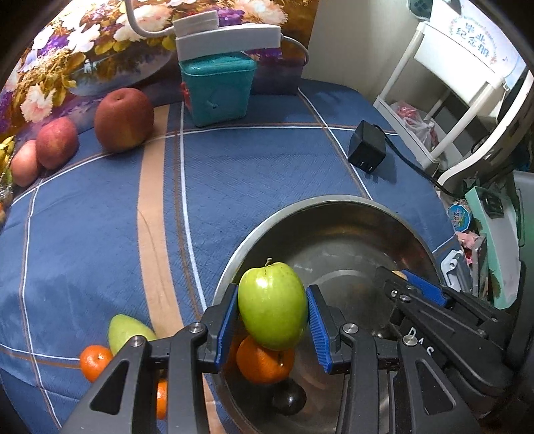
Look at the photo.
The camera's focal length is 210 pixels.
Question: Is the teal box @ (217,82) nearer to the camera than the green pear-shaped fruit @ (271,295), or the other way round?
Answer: the green pear-shaped fruit

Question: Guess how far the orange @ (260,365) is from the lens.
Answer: 10.8 centimeters

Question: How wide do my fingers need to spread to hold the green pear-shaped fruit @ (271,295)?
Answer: 3.7 centimeters

